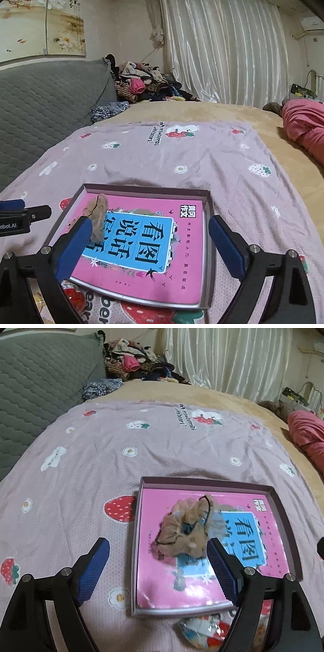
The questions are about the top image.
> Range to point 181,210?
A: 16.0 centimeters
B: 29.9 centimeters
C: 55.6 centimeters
B
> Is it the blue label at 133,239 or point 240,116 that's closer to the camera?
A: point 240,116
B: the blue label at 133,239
B
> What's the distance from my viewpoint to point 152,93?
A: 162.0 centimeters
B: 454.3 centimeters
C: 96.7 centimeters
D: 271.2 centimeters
A
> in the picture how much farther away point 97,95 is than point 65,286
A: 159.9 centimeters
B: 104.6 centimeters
B
